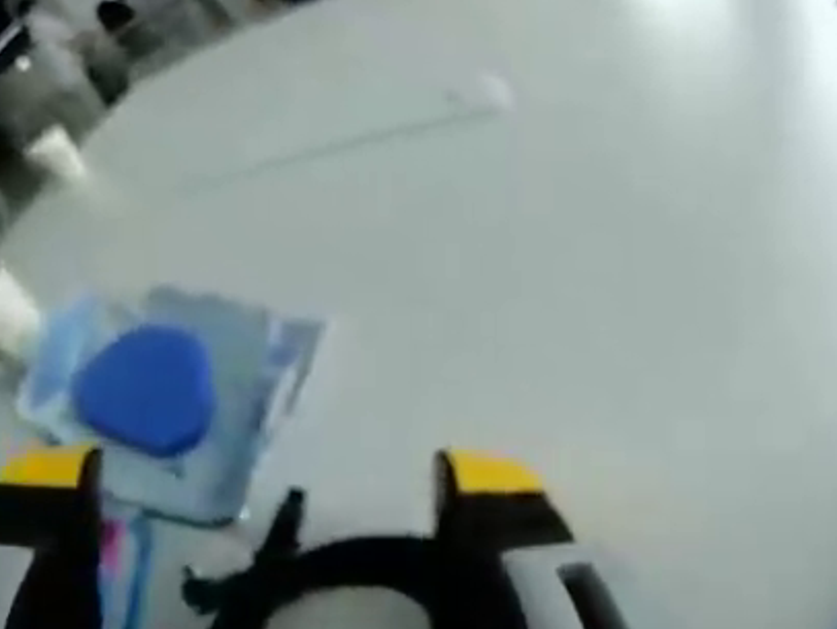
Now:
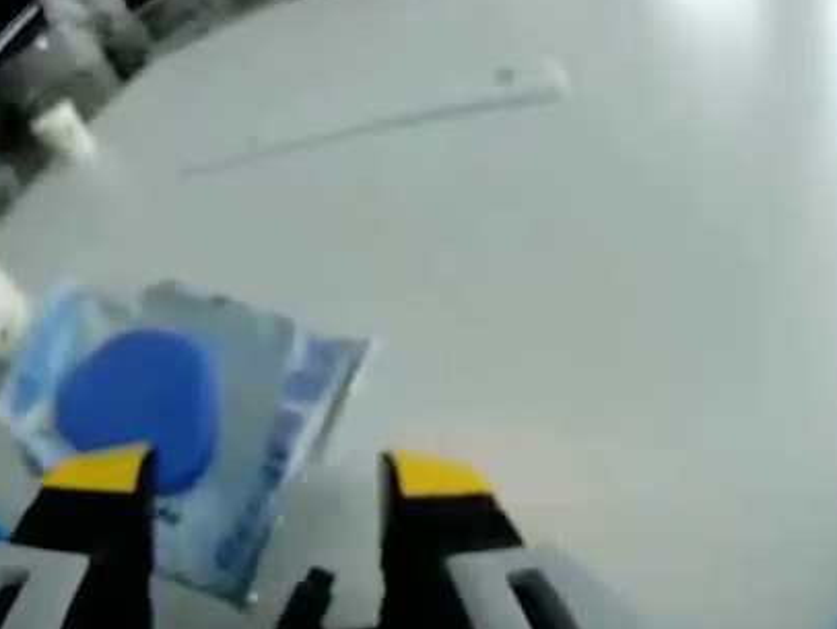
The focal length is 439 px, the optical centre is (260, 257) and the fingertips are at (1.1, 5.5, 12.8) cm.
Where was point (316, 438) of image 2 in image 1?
[288, 397]
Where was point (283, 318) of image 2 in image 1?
[265, 308]
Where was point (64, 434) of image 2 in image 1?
[83, 419]
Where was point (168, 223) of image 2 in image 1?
[164, 237]
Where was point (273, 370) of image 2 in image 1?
[256, 349]
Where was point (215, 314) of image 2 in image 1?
[210, 309]
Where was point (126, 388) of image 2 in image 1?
[136, 375]
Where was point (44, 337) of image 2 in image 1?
[58, 339]
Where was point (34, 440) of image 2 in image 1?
[56, 426]
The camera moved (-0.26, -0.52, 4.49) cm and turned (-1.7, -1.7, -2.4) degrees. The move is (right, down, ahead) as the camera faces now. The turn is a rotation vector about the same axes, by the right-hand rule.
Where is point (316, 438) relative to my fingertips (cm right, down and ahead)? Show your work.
Match in image 1: (288, 397)
Lens distortion: too large to triangulate
Depth by eye ~ 12.8 cm
Right of the camera ~ 1.7 cm
Down from the camera ~ 5.6 cm
Offset = (right, down, depth) - fingertips = (1.7, 5.6, 12.8) - (1.1, 5.5, 12.8) = (0.6, 0.1, 0.0) cm
Would closing now pinch that exact spot? yes
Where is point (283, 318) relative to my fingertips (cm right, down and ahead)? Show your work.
Match in image 1: (265, 308)
Lens distortion: small
With the camera's turn undone = (265, 308) rotated by (1.7, 1.7, 2.4) degrees = (276, 295)
Shift in y = 295 - 318 = -23 px
Pixels from centre = 295 - 257 = 38 px
Depth = (focal length * move down - pixels from centre * move ahead) / shift = (439 * (-0.52) - 38 * 4.49) / (-23) = (-228.28 - 170.62) / (-23) = -398.9 / (-23) = 17.3 cm
Right of the camera = (x - centre x) * depth / focal length = (283 - 260) * 17.3 / 439 = 0.9 cm
Down from the camera = (y - centre y) * depth / focal length = (318 - 257) * 17.3 / 439 = 2.4 cm
Offset = (right, down, depth) - fingertips = (0.9, 2.4, 17.3) - (1.1, 5.5, 12.8) = (-0.2, -3.1, 4.5) cm
Would closing now pinch that exact spot? no
